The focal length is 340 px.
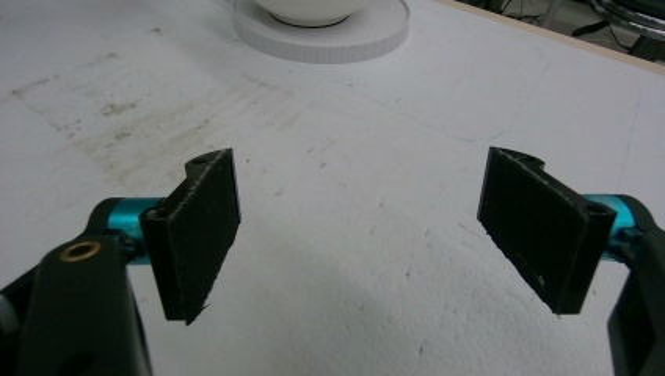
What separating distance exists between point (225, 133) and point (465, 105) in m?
0.169

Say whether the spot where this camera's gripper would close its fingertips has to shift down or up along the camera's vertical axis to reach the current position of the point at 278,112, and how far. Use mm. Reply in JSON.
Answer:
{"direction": "up", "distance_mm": 58}

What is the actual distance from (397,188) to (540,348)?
0.097 m

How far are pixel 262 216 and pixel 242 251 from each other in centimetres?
2.2

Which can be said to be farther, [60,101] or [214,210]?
[60,101]

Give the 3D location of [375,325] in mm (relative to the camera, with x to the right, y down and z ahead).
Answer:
(18, 57, 141)

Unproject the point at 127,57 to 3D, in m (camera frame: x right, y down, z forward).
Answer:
(-0.163, -0.104, 0.271)

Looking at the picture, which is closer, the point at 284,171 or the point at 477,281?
the point at 477,281

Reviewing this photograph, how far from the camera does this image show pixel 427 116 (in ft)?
0.775

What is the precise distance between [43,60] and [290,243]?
25.8 centimetres

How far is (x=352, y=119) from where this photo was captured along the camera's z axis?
23.0 centimetres

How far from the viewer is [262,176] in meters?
0.193

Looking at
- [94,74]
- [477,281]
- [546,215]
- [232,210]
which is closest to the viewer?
[546,215]

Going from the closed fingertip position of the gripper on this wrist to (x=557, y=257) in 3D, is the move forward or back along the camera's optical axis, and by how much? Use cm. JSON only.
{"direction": "back", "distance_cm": 3.3}

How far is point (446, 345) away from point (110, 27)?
360mm

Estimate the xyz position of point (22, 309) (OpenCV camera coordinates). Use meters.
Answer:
(-0.057, 0.023, 0.063)

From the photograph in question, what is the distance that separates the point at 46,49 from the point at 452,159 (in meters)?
0.324

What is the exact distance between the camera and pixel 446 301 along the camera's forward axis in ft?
0.488

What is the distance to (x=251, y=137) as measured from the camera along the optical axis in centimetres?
21.4

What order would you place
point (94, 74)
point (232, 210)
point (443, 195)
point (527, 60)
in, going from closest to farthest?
point (232, 210) < point (443, 195) < point (94, 74) < point (527, 60)

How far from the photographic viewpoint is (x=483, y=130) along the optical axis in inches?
9.00

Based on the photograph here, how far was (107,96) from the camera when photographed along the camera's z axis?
0.236 m

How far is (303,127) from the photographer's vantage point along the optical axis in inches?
8.76

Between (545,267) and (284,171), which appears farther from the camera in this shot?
(284,171)

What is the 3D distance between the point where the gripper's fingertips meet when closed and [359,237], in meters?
0.060

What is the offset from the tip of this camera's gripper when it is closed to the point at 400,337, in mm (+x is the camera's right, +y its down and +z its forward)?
(19, 54, 26)

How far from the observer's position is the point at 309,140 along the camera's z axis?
21.4 centimetres
